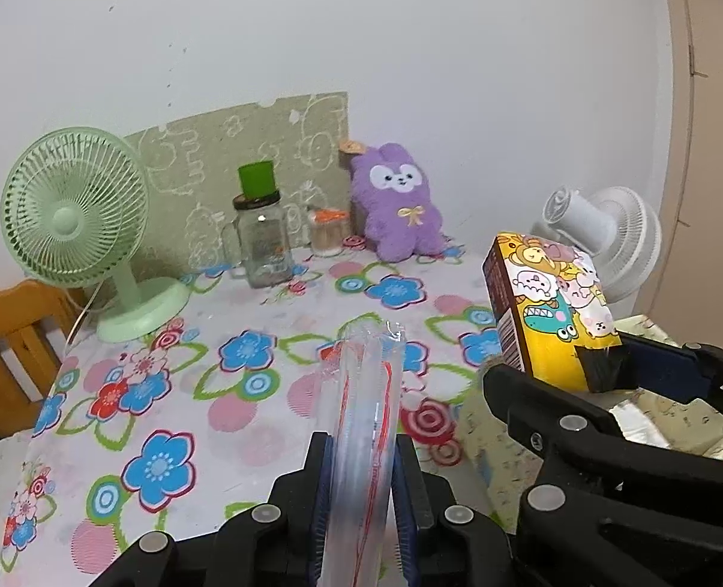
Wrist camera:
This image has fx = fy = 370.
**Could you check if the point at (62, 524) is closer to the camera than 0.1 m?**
no

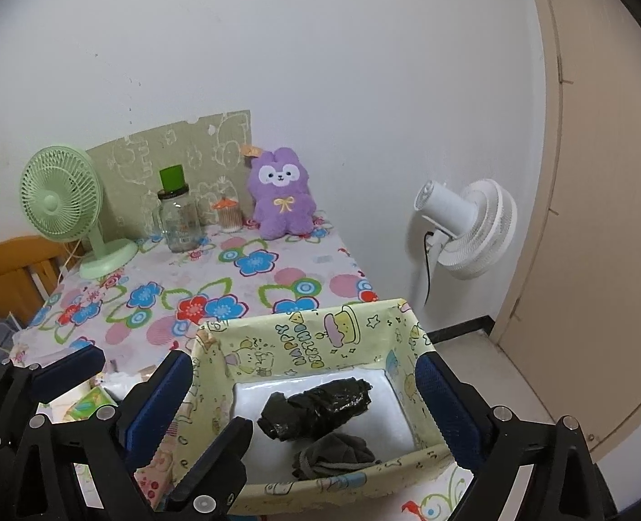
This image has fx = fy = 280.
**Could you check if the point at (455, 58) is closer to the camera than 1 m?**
yes

